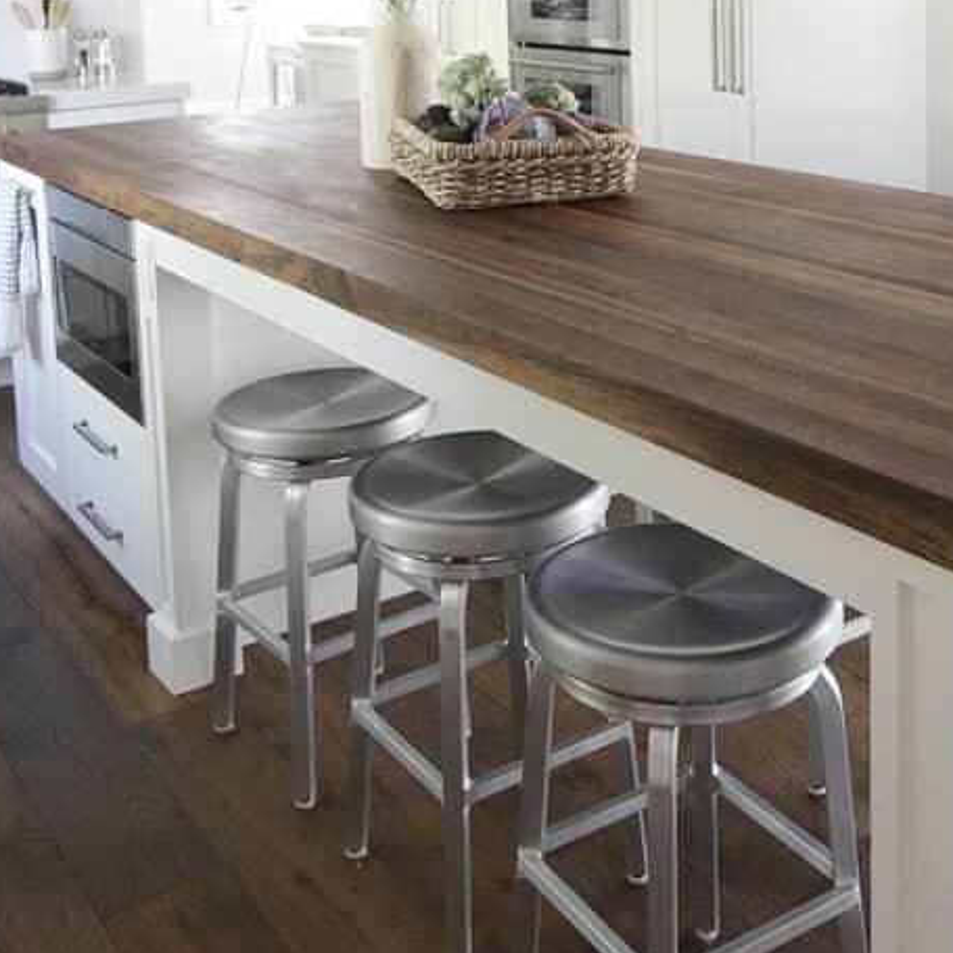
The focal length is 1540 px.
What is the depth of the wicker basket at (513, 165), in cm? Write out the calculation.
Opposite edges: (392, 165), (637, 173)
True span: about 35.9 cm
Apparent span = sqrt((637 - 392)^2 + (173 - 165)^2) = 245 px
Distance from the camera = focal length * true span / apparent span = 1540 * 35.9 / 245 = 225.7 cm
